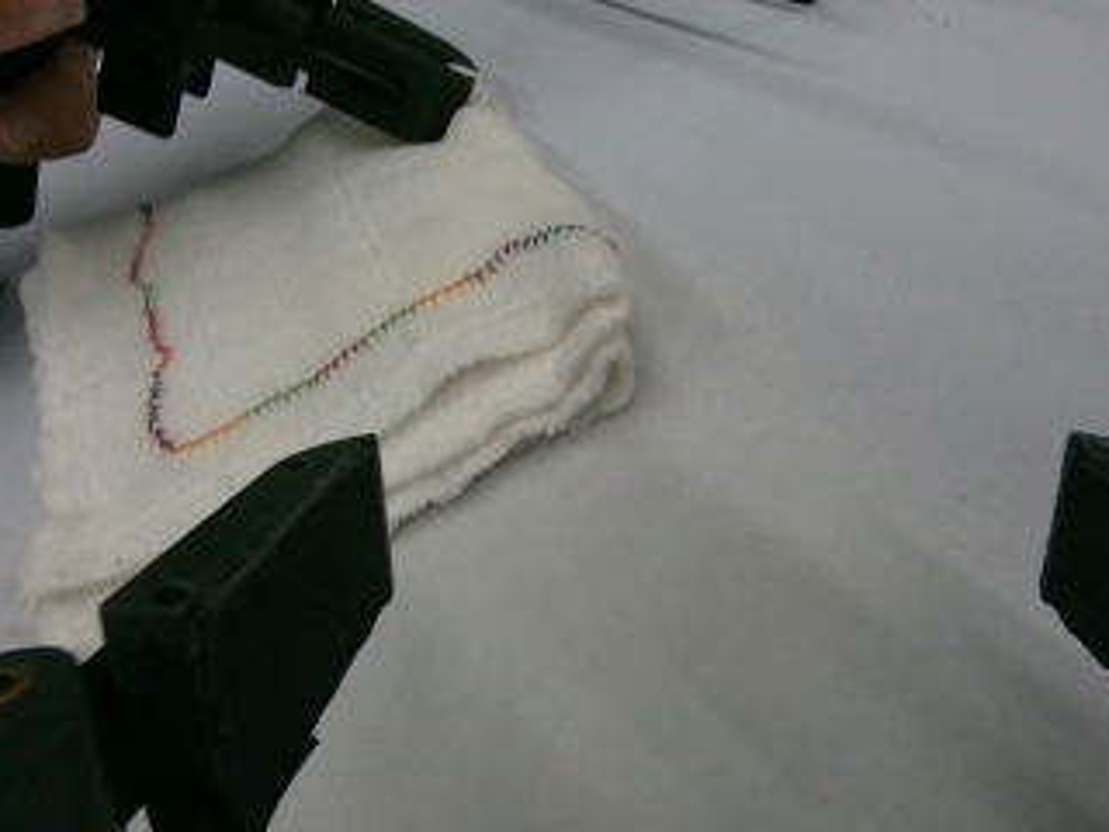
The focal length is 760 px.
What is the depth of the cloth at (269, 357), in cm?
17.5
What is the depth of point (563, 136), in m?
0.22
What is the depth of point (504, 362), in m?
0.15
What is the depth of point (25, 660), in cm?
6.0
